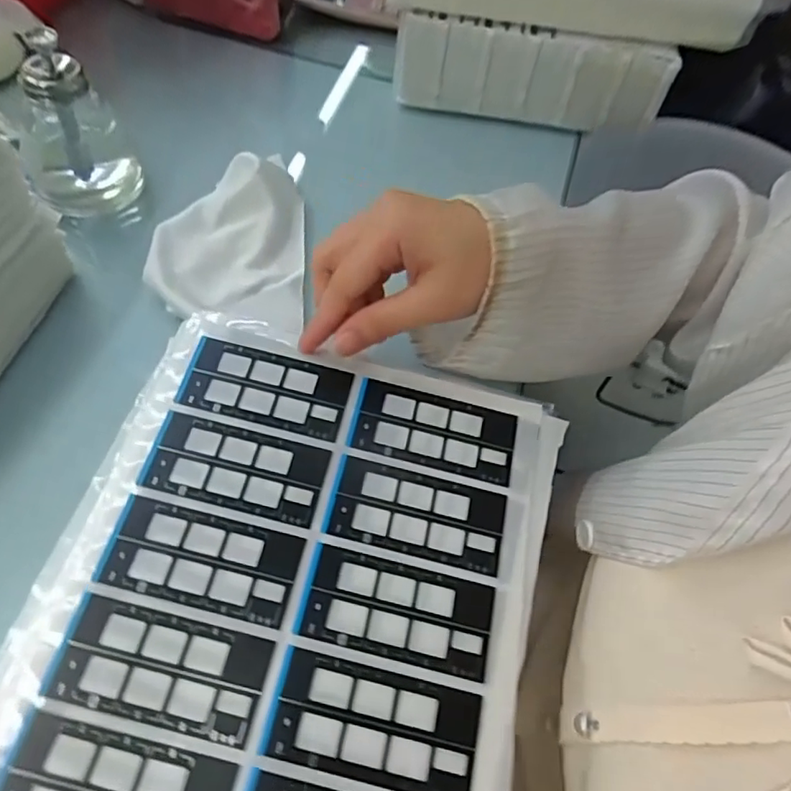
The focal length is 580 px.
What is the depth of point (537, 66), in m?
0.48
